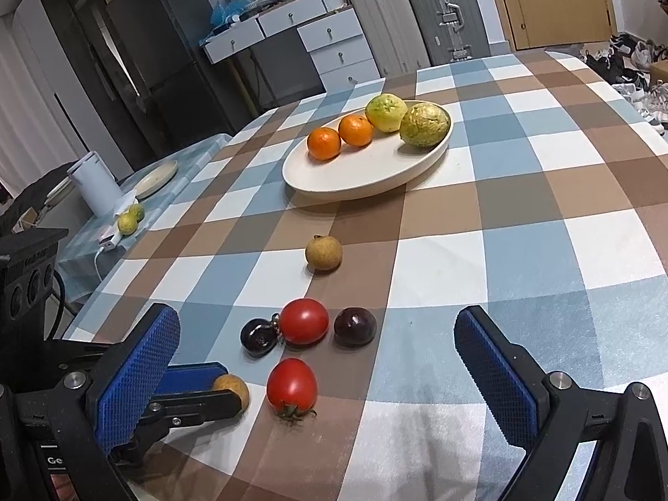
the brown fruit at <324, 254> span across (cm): 2.8
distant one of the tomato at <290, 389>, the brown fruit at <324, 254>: brown fruit
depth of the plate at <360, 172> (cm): 36.0
